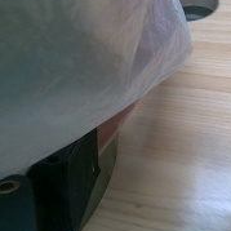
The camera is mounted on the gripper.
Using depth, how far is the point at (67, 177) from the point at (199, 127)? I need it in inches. 4.1 inches
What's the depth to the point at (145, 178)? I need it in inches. 5.8 inches
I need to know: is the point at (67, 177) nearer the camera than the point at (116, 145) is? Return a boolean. true
